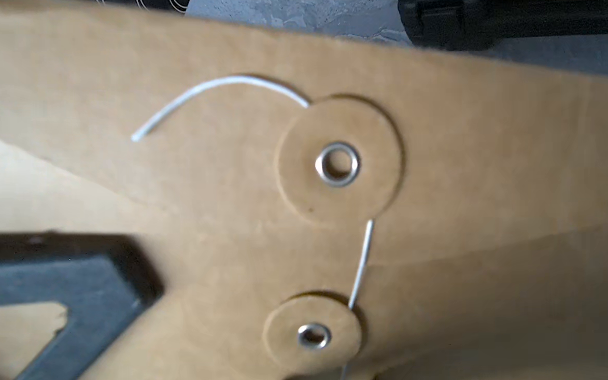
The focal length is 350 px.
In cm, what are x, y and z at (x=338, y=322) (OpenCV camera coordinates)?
(0.8, 2.9, 7.9)

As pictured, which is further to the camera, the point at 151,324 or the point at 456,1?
the point at 456,1

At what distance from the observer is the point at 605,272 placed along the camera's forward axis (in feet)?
0.233

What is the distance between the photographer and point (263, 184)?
70 mm

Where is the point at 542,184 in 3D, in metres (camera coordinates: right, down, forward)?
(0.047, -0.001, 0.065)

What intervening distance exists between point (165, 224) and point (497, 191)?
2.67 inches

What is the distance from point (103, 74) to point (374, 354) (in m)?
0.079

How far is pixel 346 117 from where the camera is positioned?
0.063 meters

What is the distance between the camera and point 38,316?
3.41 inches

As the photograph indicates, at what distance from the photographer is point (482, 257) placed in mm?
72

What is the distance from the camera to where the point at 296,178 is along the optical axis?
0.067 m

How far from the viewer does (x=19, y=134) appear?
2.72 inches

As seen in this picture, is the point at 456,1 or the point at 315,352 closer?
the point at 315,352

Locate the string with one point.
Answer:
(361, 267)

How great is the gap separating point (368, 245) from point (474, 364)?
4.3cm

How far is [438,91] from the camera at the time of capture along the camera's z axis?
2.40 inches

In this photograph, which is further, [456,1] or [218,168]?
[456,1]
